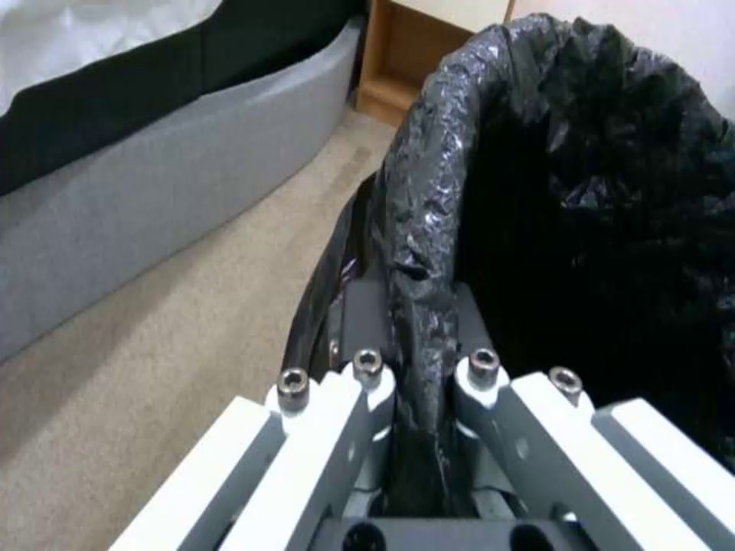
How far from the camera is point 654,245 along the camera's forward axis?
19.2 centimetres

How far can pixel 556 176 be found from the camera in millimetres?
179

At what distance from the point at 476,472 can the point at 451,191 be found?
60mm

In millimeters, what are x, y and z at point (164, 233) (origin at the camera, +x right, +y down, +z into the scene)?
(-326, -50, 599)

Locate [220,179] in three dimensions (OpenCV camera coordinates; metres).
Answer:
(-0.262, -0.128, 0.669)

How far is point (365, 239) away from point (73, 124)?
0.434 meters

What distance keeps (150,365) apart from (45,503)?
15.5cm

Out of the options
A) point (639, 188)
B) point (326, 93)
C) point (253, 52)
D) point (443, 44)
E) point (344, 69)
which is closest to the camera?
point (639, 188)

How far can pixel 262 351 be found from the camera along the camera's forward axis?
564mm

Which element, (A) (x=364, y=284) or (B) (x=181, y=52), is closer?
(A) (x=364, y=284)

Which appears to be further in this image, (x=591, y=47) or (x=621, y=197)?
(x=621, y=197)

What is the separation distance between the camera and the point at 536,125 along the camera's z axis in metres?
0.161

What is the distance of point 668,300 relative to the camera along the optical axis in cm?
19.9

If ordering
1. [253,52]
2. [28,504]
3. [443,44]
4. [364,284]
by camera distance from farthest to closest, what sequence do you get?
[443,44]
[253,52]
[28,504]
[364,284]

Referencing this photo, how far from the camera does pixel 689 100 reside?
160 mm

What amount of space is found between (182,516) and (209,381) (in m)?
0.494

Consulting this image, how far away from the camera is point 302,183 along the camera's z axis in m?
0.882

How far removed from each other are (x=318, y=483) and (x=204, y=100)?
646mm

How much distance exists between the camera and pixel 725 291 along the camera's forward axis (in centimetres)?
18.3

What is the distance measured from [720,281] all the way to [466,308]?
16.2 cm

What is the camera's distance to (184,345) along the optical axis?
1.762 ft

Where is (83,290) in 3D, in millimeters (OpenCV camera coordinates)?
(-390, 16, 510)

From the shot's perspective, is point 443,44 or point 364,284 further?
point 443,44
